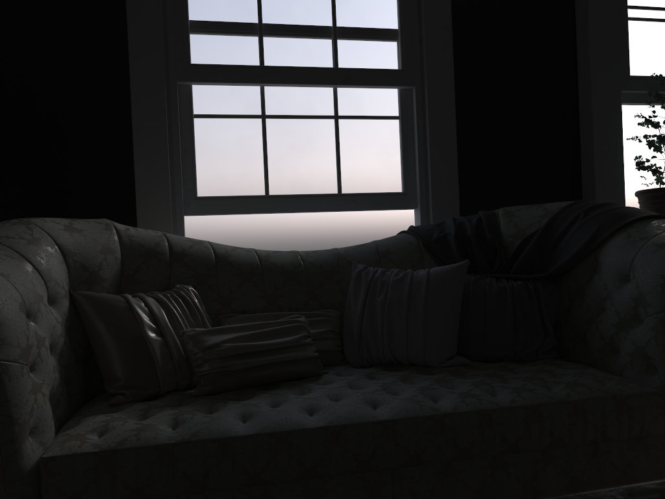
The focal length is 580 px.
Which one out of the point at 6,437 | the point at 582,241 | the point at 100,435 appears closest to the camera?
the point at 6,437

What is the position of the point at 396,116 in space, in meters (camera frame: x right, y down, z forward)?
(0.38, -0.87, 3.46)

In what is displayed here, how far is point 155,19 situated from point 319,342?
195cm

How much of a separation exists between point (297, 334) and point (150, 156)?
55.5 inches

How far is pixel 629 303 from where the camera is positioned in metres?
2.17

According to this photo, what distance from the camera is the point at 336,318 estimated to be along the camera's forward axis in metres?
2.57

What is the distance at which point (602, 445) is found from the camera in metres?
1.93

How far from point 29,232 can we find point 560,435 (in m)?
1.97

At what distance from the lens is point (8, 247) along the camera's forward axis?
1.93 m

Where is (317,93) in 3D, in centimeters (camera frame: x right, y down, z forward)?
(-9, -98, 336)

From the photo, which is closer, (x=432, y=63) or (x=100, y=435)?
(x=100, y=435)

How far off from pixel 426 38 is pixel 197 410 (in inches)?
101

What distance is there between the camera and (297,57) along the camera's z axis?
3282 millimetres

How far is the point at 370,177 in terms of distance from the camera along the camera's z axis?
3.44 metres

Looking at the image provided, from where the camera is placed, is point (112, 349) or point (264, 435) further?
point (112, 349)

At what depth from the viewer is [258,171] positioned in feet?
10.8

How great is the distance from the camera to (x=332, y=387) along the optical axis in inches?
81.5

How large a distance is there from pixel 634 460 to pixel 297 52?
2595 mm

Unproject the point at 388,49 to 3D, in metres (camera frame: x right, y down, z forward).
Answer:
(0.33, -1.25, 3.40)

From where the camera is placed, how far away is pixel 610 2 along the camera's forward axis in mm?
3662

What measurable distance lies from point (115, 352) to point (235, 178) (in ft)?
4.80

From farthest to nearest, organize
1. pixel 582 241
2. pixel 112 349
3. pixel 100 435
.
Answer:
1. pixel 582 241
2. pixel 112 349
3. pixel 100 435
